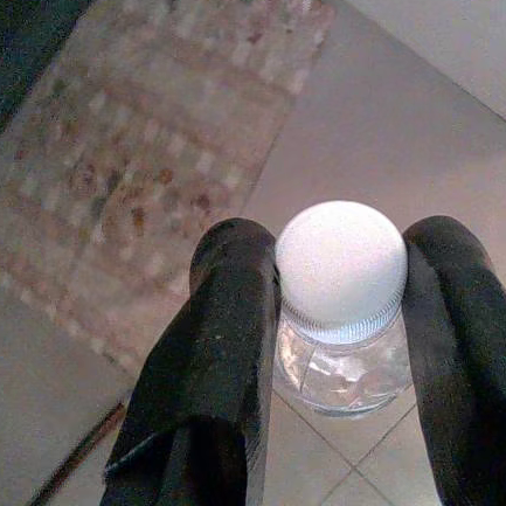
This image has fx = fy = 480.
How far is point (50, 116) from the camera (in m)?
0.751
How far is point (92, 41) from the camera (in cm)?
72.8
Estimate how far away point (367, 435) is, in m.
0.666
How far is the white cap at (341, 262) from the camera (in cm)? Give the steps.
True size ≈ 2.8 cm
Edge pixels: (341, 201), (341, 344)
Size in the image = 344 - 201 = 143 px
Distance from the camera = focal length × true size / size in the image = 480 × 2.8 / 143 = 9.4 cm
